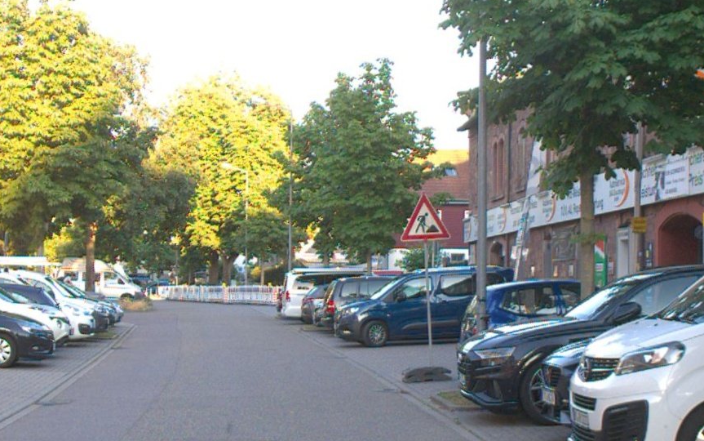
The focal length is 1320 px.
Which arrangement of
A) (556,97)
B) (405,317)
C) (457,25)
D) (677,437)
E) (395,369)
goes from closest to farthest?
1. (677,437)
2. (556,97)
3. (457,25)
4. (395,369)
5. (405,317)

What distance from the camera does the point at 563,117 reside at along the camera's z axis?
56.7 feet

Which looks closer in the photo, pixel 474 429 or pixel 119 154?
pixel 474 429

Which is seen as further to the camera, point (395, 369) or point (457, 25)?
point (395, 369)

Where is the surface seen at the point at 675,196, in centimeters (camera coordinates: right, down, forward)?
(718, -49, 2957)

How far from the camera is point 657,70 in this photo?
726 inches

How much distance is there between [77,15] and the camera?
37.3 m

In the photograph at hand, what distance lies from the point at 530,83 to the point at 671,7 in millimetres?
2522

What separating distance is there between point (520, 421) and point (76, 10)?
2536 cm

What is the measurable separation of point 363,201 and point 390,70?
166 inches

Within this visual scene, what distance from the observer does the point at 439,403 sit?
17.8m

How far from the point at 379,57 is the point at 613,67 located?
2747 cm

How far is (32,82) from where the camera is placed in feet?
127

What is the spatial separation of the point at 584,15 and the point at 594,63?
581mm

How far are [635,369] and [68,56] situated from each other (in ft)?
94.0

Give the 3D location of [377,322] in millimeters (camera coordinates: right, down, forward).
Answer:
(620, 2407, 32471)

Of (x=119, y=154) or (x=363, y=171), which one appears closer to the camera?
(x=119, y=154)

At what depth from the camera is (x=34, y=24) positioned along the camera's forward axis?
3678cm

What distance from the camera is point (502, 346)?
1524cm

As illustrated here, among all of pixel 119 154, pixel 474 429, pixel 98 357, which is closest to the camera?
pixel 474 429

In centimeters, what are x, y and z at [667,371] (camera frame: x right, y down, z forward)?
(238, 109, 1001)

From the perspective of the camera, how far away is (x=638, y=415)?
1006cm

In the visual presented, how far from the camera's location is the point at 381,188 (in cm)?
4332
